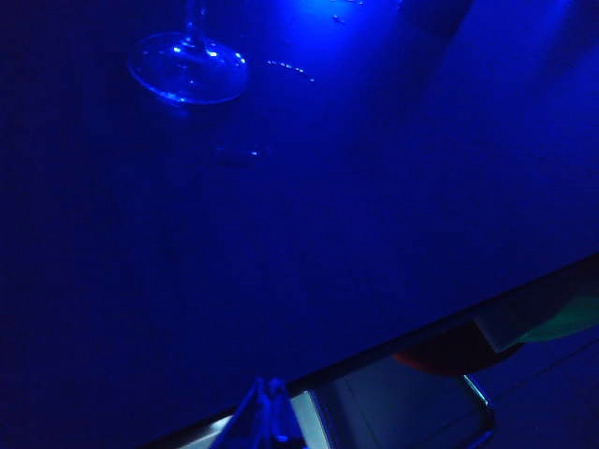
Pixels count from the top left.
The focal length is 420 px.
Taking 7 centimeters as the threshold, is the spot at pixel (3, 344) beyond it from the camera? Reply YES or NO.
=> YES
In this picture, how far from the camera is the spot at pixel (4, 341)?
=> 16.1 centimeters
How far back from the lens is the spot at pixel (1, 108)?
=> 22.9 centimeters
